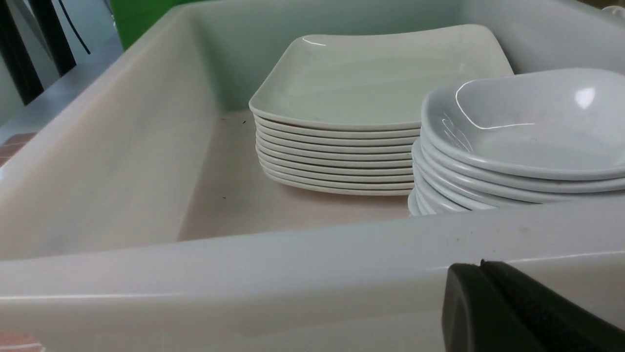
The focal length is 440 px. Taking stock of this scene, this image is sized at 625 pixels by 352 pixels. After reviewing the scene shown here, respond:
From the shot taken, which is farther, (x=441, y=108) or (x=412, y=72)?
(x=412, y=72)

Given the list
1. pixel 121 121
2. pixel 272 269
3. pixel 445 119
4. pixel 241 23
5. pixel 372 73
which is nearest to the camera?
pixel 272 269

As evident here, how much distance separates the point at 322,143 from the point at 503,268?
27.0 cm

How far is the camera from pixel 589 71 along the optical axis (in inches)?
10.63

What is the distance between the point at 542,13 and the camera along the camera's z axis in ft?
1.306

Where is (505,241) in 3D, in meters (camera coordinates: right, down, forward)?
(0.062, 0.019, 0.143)

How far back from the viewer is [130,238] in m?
0.318

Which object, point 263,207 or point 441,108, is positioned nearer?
point 441,108

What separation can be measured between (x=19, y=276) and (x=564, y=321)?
0.174m

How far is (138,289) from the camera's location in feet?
0.497

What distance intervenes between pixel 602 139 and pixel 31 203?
0.311m

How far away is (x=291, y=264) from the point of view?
151mm

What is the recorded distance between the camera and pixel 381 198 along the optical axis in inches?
15.91

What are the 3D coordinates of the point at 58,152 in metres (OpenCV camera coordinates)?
(-0.149, -0.017, 0.258)

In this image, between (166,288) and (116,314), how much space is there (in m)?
0.021

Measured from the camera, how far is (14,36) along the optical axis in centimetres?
77.6

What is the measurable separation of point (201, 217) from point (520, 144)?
0.913 ft

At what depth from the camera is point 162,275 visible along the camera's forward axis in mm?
155

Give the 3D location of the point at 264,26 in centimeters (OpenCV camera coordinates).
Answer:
(-6.4, -19.7, 56.3)

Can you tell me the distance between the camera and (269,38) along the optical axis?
1.868 ft

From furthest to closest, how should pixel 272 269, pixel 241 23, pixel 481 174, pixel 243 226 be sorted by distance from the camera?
pixel 241 23, pixel 243 226, pixel 481 174, pixel 272 269

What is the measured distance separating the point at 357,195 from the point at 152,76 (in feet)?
0.705

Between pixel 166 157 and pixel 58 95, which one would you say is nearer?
pixel 166 157
